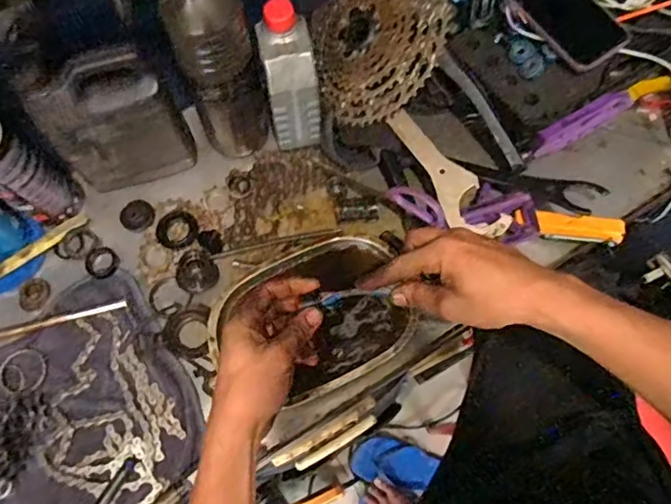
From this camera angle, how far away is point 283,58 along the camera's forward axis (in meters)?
0.549

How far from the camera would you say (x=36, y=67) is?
0.493 m

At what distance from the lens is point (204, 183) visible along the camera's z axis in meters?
0.672

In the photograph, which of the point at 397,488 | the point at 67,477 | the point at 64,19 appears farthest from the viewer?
the point at 397,488

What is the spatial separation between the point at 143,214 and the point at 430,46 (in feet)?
1.245

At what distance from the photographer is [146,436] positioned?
56.0 cm

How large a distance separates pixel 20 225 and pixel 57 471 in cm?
27.2

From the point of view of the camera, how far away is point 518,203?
2.003 feet

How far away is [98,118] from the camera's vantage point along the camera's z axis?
0.541m

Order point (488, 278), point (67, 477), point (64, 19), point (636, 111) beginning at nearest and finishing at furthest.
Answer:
point (488, 278) < point (64, 19) < point (67, 477) < point (636, 111)

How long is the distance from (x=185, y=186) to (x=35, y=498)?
1.186ft

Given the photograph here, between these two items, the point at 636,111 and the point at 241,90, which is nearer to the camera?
the point at 241,90

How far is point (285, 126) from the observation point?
0.620 meters

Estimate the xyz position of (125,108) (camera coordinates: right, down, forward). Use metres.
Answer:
(-0.208, -0.143, 0.546)

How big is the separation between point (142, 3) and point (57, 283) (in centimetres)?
32.3

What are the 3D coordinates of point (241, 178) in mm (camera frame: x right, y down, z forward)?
(-112, -88, 656)

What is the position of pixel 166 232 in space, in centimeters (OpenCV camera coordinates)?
(-19.5, -2.3, 63.7)

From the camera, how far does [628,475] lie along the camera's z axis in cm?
50.0

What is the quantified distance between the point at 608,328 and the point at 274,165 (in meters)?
0.412

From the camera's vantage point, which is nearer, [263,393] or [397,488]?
[263,393]

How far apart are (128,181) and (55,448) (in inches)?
11.94

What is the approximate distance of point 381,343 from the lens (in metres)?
0.581

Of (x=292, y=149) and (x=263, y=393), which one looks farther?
(x=292, y=149)
